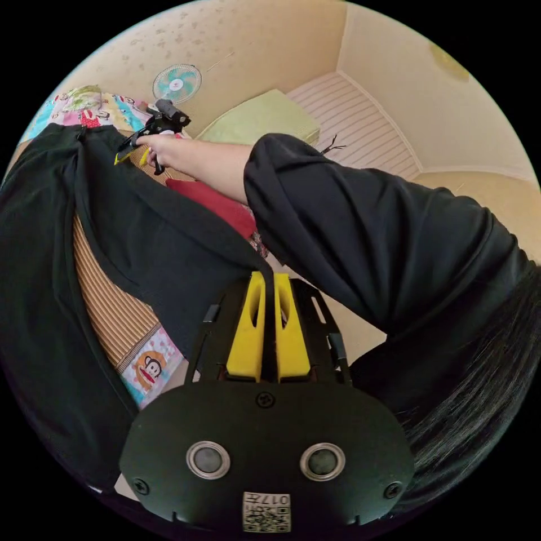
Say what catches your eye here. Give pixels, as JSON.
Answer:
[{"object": "striped mat", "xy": [112, 315]}]

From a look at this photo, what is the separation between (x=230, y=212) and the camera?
1.978 feet
